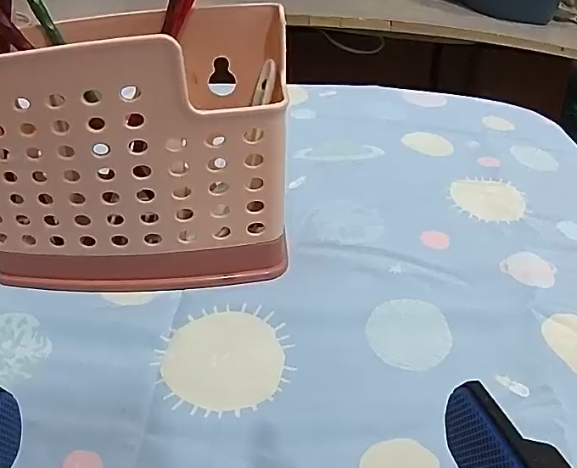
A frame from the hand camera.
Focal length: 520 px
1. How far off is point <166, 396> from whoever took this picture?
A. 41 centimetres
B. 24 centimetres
B.
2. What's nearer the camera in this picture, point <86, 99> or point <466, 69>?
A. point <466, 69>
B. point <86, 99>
B.
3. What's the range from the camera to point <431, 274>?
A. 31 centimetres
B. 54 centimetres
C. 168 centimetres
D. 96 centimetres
A.
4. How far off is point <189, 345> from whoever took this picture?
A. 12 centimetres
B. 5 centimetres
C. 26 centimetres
C.
